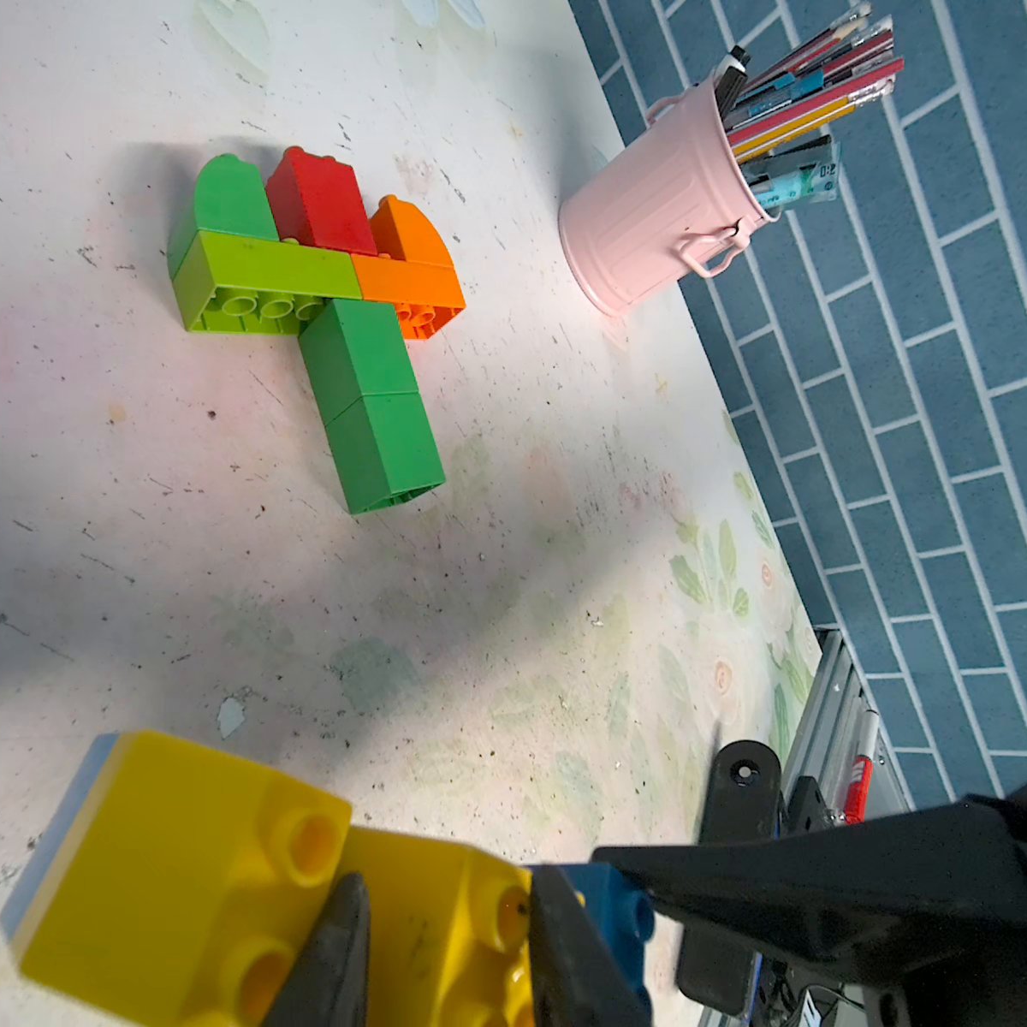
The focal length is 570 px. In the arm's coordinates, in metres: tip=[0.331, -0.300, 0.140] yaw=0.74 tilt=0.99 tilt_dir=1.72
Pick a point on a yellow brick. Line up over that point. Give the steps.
Yellow brick: at (437, 933)
Going straight down, the gripper lands at: (448, 877)
Offset right in the image ≈ -0.010 m
Offset up in the image ≈ -0.004 m
Image right, in the arm's axes = (cos(yaw), sin(yaw)) = (cos(0.74), sin(0.74)) = (0.738, 0.674)
Image up, in the arm's axes = (-sin(yaw), cos(yaw)) = (-0.674, 0.738)
Move = offset right * image right + offset up * image up = -0.010 * (0.738, 0.674) + (-0.004) * (-0.674, 0.738) = (-0.005, -0.010) m
Target = tip + move = (0.331, -0.300) + (-0.005, -0.010) = (0.326, -0.310) m
Distance to move = sqrt((-0.005)^2 + (-0.010)^2) = 0.011 m
Lined up already (within 0.02 m)? 0.011 < 0.02, so yes
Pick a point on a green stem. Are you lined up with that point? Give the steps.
Green stem: at (372, 398)
Going straight down, the gripper lands at: (448, 877)
Offset right in the image ≈ 0.042 m (measured in the arm's xy plane; from this camera angle, the point appears left of the landing spot)
Offset up in the image ≈ 0.146 m
Image right, in the arm's axes = (cos(yaw), sin(yaw)) = (cos(0.74), sin(0.74)) = (0.738, 0.674)
Image up, in the arm's axes = (-sin(yaw), cos(yaw)) = (-0.674, 0.738)
Move = offset right * image right + offset up * image up = 0.042 * (0.738, 0.674) + 0.146 * (-0.674, 0.738) = (-0.067, 0.136) m
Target = tip + move = (0.331, -0.300) + (-0.067, 0.136) = (0.264, -0.164) m
Distance to move = sqrt((-0.067)^2 + 0.136^2) = 0.152 m
Lined up (within 0.02 m)? 0.152 >= 0.02, so no
